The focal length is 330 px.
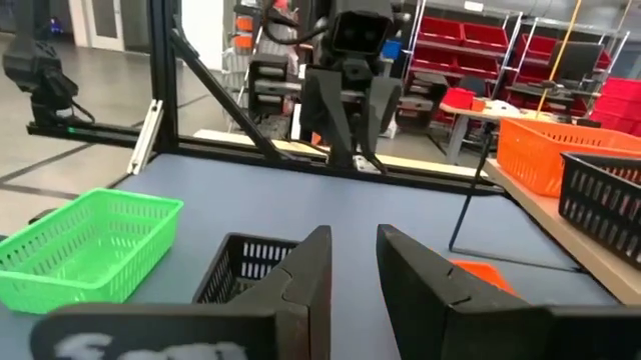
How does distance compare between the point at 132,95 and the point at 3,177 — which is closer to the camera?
the point at 3,177

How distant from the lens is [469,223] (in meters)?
0.53

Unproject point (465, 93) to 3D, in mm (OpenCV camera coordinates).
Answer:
(956, -594, 2155)

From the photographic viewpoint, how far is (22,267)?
27.8 cm

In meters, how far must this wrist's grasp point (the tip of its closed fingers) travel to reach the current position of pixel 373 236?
0.36

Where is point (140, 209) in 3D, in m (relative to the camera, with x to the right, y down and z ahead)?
(-0.205, 0.031, 0.365)

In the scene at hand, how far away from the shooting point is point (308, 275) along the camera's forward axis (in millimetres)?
70

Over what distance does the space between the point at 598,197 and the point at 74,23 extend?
18.009 ft

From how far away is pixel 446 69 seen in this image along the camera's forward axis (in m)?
3.49

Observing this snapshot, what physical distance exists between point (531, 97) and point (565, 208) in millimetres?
3828

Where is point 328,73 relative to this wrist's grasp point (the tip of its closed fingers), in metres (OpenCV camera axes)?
(-0.006, -0.106, 0.151)

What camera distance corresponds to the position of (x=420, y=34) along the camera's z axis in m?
3.43

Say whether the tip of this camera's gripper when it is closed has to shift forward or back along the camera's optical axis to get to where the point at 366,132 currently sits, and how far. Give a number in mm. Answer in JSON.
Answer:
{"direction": "forward", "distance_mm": 136}

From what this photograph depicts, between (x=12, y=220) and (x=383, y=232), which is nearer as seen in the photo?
(x=383, y=232)

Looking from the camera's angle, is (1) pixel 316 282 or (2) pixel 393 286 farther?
(2) pixel 393 286

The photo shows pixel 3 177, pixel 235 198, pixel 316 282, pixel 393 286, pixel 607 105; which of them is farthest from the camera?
pixel 607 105

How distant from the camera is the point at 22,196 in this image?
1653 millimetres

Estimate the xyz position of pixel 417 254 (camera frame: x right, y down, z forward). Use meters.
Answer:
(0.024, 0.018, 0.081)

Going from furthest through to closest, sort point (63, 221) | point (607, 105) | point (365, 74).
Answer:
point (607, 105) > point (63, 221) > point (365, 74)

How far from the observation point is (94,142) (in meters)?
0.61

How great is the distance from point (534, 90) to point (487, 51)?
0.63 meters

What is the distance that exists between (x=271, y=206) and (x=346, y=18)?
299 mm

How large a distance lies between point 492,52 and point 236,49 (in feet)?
8.94

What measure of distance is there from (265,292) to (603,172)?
25.1 cm

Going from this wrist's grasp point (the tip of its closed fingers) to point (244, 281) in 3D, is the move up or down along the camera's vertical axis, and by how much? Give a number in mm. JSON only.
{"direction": "down", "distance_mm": 84}

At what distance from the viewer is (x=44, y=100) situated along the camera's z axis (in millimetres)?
570

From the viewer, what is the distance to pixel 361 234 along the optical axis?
1.487 ft
